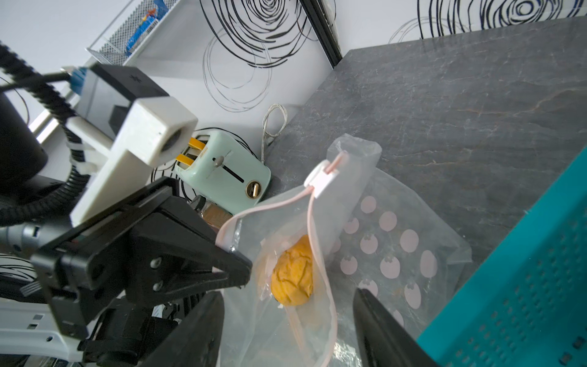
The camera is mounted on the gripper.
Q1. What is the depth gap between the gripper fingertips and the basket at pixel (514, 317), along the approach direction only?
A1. 0.023 meters

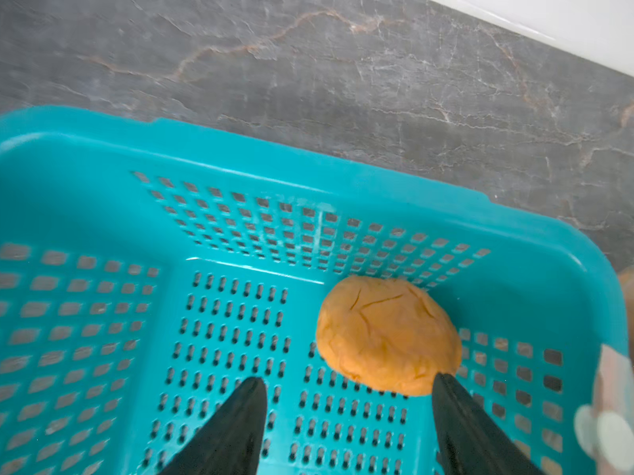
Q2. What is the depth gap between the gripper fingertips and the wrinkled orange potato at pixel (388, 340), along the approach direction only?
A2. 0.047 meters

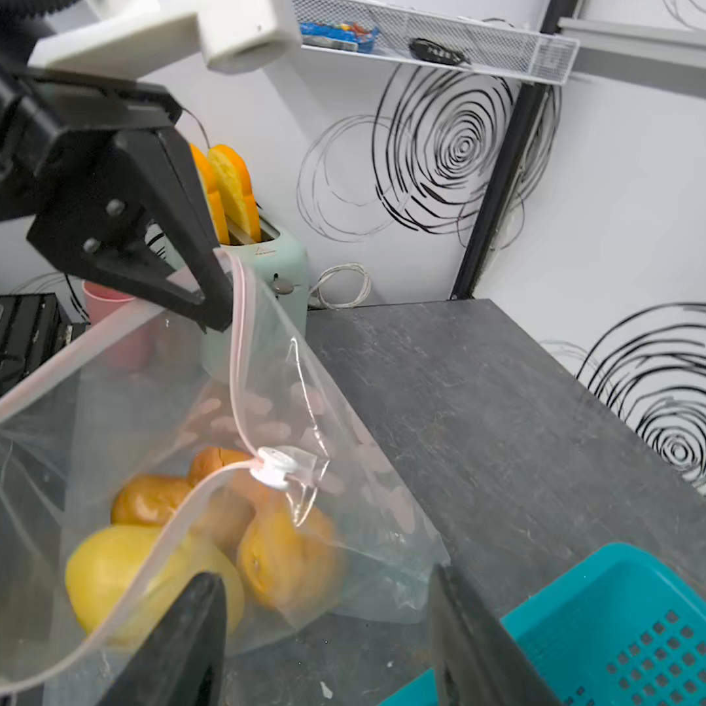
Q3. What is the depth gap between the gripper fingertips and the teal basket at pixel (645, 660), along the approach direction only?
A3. 0.133 meters

